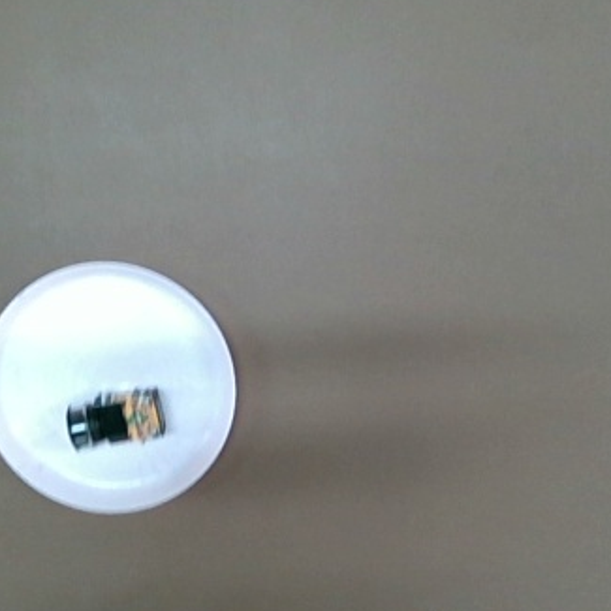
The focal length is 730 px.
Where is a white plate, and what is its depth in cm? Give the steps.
Location: (89, 329)
Opposite edges: (108, 264), (108, 512)
Span in the image = 512 - 264 = 248 px
Actual span: about 18.6 cm
Distance = focal length * actual span / span in the image = 730 * 18.6 / 248 = 54.8 cm
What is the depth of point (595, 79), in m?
0.516
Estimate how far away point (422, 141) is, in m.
0.520
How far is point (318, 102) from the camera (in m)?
0.513
